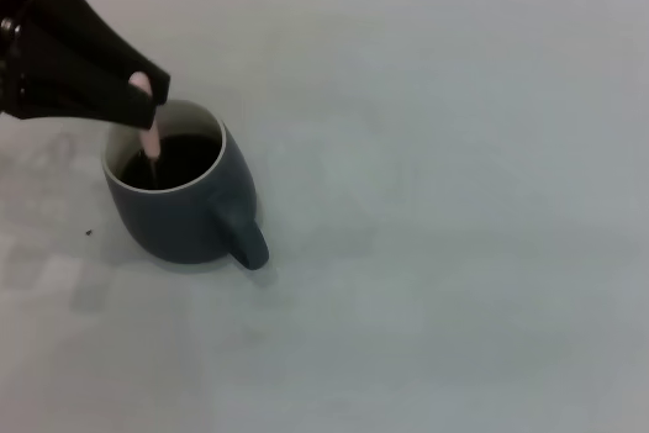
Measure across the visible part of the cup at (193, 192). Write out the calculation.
True size ≈ 9.2 cm
Edge pixels: (124, 221), (248, 170)
Size in the image = sqrt((248 - 124)^2 + (221 - 170)^2) = 134 px
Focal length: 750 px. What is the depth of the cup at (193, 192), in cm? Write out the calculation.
Depth = focal length * true size / size in the image = 750 * 9.2 / 134 = 51.5 cm
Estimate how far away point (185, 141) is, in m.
0.541
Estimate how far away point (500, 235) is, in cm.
56.2
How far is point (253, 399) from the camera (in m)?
0.495
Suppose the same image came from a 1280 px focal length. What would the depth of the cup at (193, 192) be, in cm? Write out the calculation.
Depth = focal length * true size / size in the image = 1280 * 9.2 / 134 = 87.9 cm
